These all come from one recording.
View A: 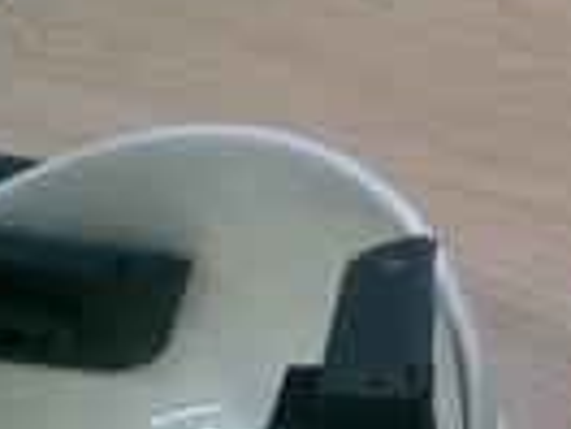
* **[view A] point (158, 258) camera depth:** 7in
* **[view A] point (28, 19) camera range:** 20in
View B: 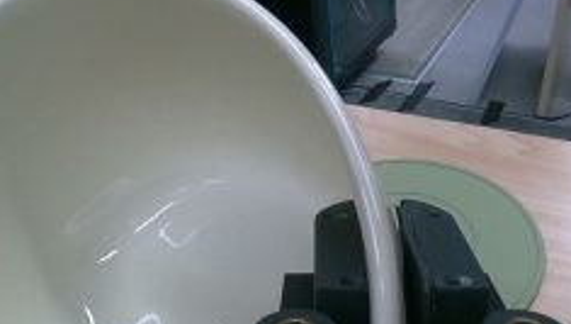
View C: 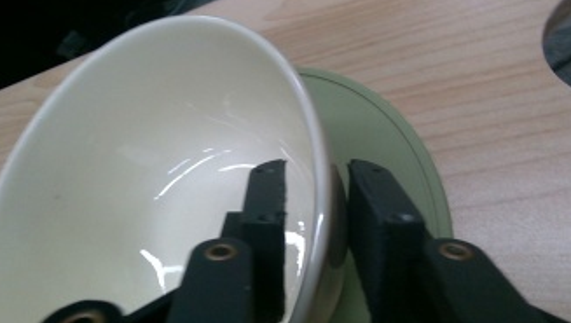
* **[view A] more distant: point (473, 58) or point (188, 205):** Point (473, 58)
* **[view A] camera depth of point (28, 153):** 16in
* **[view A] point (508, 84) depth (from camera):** 13in
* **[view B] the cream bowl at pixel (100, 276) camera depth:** 7in
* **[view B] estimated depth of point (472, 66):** 70in
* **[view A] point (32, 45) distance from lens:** 19in
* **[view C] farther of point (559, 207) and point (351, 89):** Point (351, 89)
